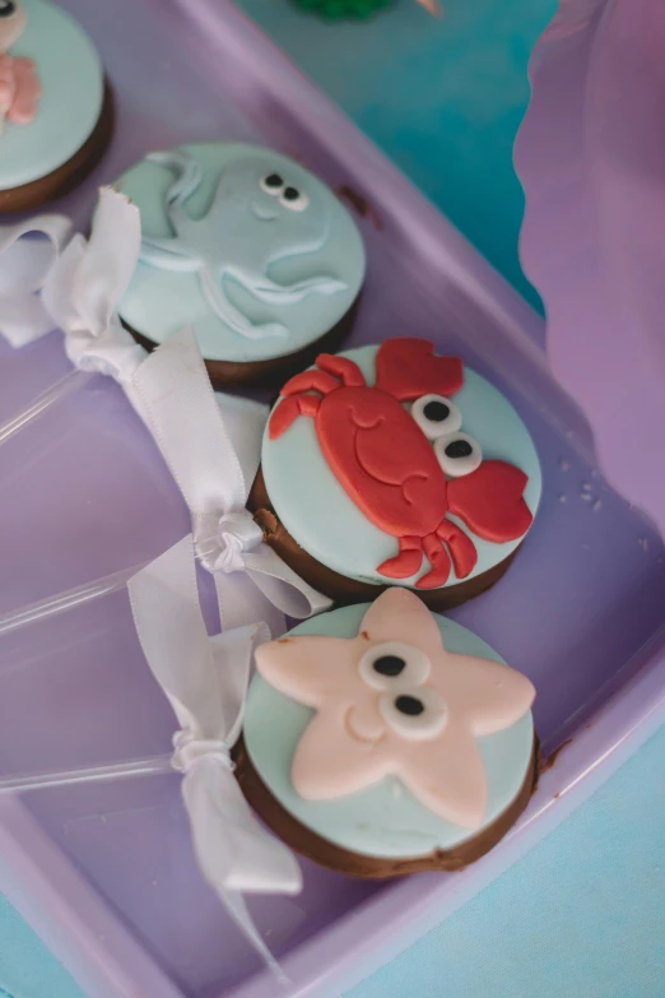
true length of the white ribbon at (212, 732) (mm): 73
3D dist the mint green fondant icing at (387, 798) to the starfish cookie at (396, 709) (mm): 15
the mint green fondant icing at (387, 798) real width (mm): 46
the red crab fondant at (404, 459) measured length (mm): 46
